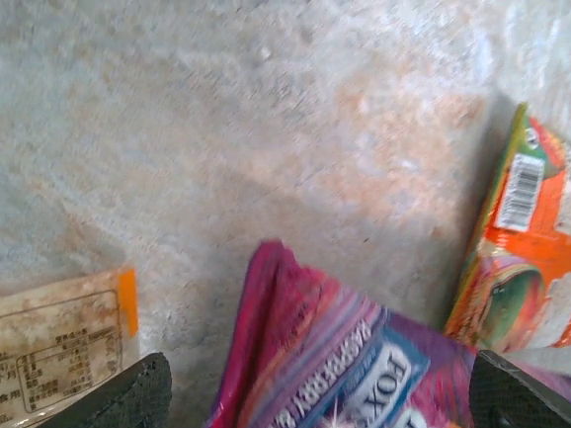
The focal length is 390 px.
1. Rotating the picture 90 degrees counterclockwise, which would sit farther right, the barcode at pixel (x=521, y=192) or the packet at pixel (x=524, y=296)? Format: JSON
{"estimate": "the packet"}
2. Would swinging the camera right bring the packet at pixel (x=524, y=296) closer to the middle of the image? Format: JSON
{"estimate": "yes"}
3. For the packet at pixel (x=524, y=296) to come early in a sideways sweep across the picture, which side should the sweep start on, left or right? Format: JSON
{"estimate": "right"}
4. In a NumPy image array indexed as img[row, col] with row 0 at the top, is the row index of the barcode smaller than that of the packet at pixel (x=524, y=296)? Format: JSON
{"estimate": "yes"}
